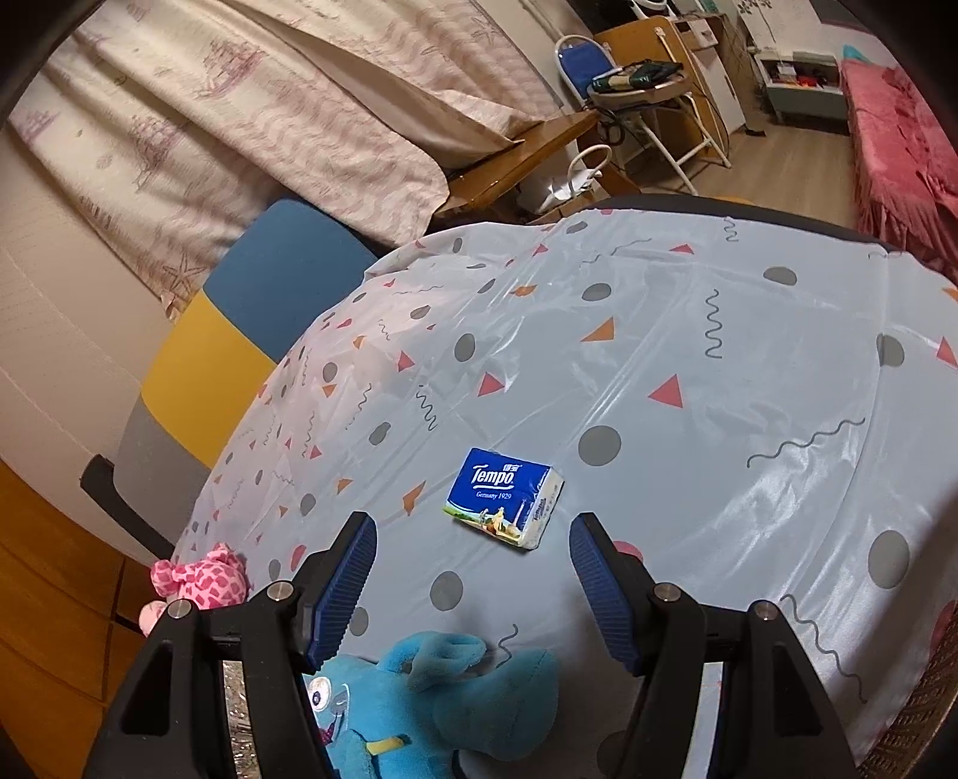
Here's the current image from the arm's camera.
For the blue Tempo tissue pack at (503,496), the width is 0.052 m.
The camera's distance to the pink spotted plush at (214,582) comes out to 0.353 m.
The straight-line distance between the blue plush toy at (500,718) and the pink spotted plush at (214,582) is 0.413 m.
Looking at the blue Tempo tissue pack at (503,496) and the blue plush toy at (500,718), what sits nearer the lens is the blue plush toy.
